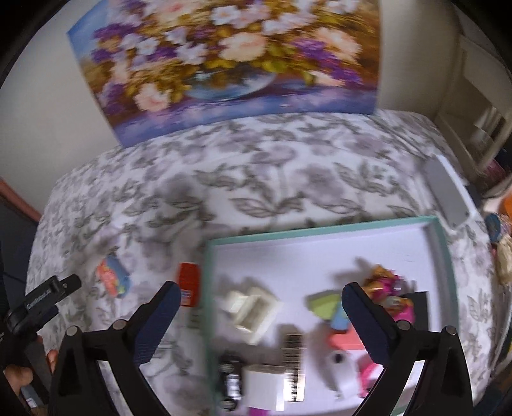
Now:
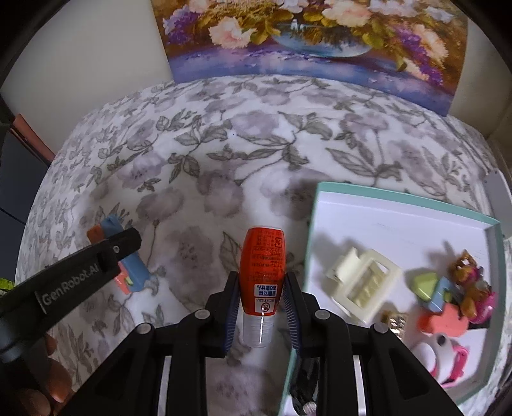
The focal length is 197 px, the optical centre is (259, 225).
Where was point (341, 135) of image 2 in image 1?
[246, 180]
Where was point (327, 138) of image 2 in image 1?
[232, 188]
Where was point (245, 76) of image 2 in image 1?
[174, 134]
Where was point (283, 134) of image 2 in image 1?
[196, 194]
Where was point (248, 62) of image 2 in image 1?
[173, 120]
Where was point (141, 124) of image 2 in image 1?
[102, 195]
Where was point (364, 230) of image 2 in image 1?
[260, 268]
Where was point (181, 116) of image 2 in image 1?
[127, 187]
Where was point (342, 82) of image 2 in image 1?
[256, 116]
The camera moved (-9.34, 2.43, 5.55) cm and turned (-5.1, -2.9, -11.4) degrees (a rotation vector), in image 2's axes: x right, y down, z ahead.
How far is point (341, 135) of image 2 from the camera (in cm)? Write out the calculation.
Same point in image 1: (246, 180)
Lens distortion: too large to triangulate
Depth by eye ≈ 21.1 cm
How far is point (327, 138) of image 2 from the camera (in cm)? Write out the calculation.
Same point in image 1: (232, 188)
Lens distortion: too large to triangulate
Depth by eye ≈ 21.1 cm
